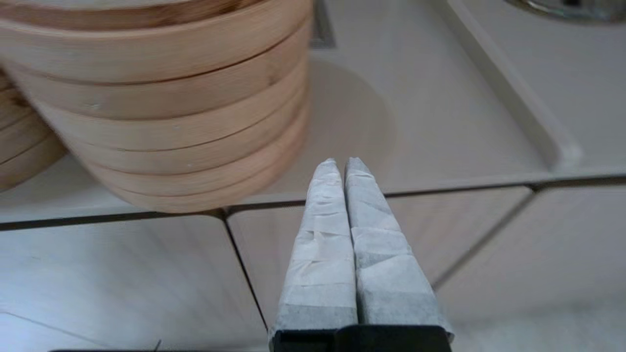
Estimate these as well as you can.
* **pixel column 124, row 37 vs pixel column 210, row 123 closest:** pixel column 124, row 37
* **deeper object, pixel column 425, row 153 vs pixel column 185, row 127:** pixel column 425, row 153
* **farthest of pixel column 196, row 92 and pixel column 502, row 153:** pixel column 502, row 153
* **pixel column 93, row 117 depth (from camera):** 22 centimetres
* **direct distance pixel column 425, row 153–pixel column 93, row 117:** 36 centimetres
